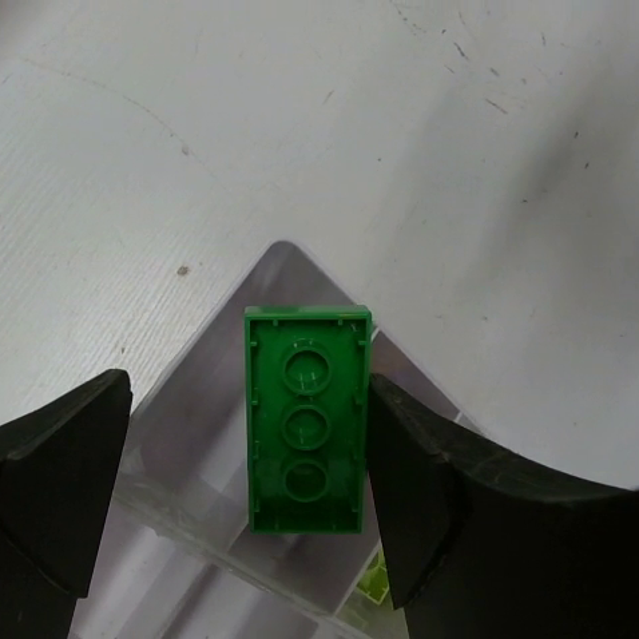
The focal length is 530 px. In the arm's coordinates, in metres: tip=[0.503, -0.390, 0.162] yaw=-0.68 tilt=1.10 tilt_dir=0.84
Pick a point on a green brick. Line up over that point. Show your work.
Green brick: at (306, 421)
Going straight down, the gripper lands at: (242, 384)
Error right in the picture ≈ 0.015 m
Error up in the picture ≈ -0.011 m
Picture right, in the arm's axes = (cos(yaw), sin(yaw)) = (cos(-0.68), sin(-0.68)) = (0.778, -0.629)
Picture up, in the arm's axes = (-sin(yaw), cos(yaw)) = (0.629, 0.778)
Move = error right × picture right + error up × picture up = 0.015 × (0.778, -0.629) + (-0.011) × (0.629, 0.778) = (0.005, -0.018) m
New position = tip + move = (0.503, -0.390) + (0.005, -0.018) = (0.508, -0.408) m
Distance to move = √(0.005² + (-0.018)²) = 0.019 m
Lined up before the move (within 0.02 m)? 0.019 < 0.02, so yes
